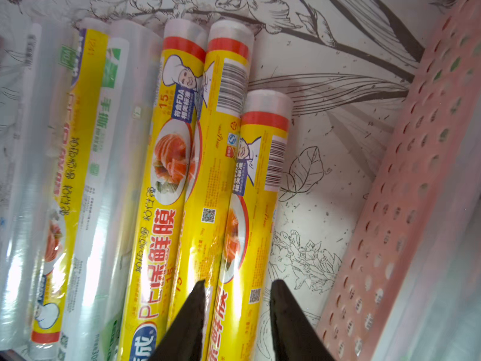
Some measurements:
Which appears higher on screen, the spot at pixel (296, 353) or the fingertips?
The fingertips.
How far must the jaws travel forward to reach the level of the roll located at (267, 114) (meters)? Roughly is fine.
0.09 meters.
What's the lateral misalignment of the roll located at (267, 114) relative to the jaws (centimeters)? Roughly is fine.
2 centimeters to the right.
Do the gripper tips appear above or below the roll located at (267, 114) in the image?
Below.
